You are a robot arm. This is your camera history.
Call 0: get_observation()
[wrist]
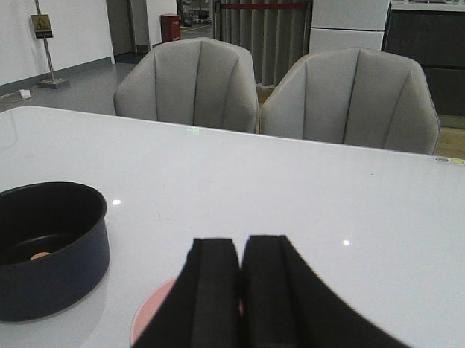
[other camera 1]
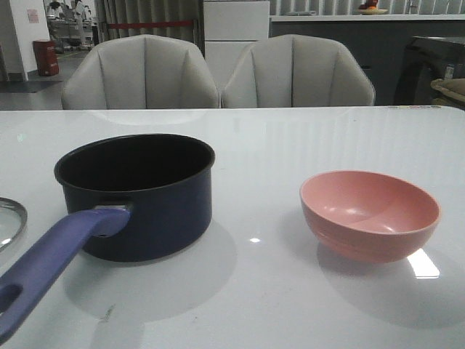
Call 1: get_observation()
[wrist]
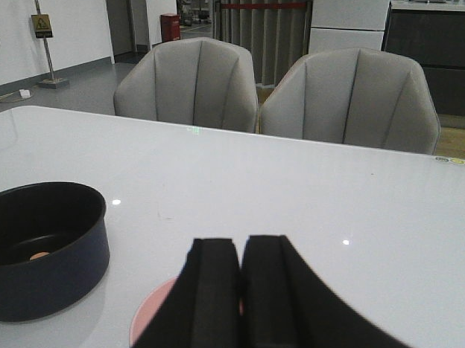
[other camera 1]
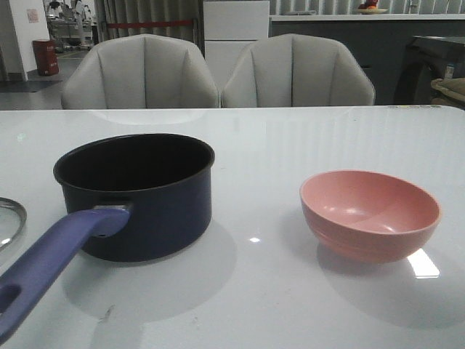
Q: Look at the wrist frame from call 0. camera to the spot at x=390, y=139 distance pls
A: 996mm
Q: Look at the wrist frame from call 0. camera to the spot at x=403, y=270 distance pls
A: 482mm
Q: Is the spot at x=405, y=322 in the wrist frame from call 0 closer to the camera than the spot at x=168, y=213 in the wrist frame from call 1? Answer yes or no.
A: yes
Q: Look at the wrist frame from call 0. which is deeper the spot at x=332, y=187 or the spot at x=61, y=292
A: the spot at x=332, y=187
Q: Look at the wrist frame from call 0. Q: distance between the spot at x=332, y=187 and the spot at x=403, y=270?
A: 216mm
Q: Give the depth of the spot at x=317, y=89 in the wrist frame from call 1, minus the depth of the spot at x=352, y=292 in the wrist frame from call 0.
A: 611mm
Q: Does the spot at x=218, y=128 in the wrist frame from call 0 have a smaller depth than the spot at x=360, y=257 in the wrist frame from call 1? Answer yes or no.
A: no
